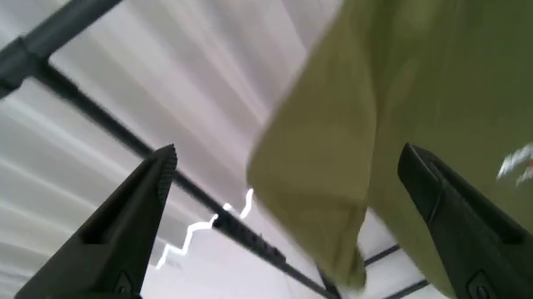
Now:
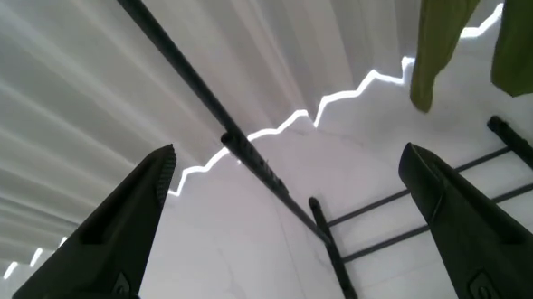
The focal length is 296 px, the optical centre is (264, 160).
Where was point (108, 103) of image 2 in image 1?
[113, 175]
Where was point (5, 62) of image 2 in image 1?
[20, 150]
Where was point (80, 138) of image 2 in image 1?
[88, 209]
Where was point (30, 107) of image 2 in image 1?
[41, 186]
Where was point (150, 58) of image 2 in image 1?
[151, 132]
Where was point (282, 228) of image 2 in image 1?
[289, 286]
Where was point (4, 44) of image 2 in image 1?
[19, 135]
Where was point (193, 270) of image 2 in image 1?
out of view
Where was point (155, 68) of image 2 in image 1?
[155, 140]
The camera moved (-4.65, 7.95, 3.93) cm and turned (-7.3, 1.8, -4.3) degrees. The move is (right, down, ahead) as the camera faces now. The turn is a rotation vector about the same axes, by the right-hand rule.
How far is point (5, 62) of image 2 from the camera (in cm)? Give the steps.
In image 1: (20, 150)
Lens distortion: small
With the camera's turn undone = (20, 150) rotated by (7.3, -1.8, 4.3) degrees = (3, 92)
Disparity in y = 92 − 62 = 30 px
Pixels from centre = 92 − 160 = -68 px
Depth = (focal length × move down − pixels from centre × move ahead) ÷ disparity = (296 × 7.95 − (-68) × 3.93) ÷ 30 = (2353.2 − (-267.24)) ÷ 30 = 2620.44 ÷ 30 = 87.3 cm
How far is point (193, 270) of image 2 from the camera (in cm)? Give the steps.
In image 1: out of view, so can't triangulate
Depth ≈ 125.1 cm
